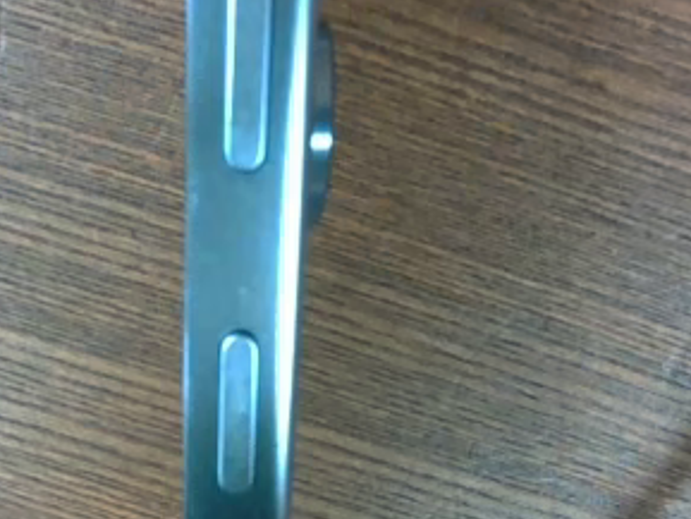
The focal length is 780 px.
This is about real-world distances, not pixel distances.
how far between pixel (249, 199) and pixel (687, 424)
10.7 cm
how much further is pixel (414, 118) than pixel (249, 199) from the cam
7.0 cm
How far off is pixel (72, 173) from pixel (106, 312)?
2.3 cm
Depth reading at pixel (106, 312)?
12.1 cm
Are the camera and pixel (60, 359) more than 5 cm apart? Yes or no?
yes
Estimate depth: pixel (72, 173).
11.5 cm
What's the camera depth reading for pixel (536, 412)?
12.9 cm
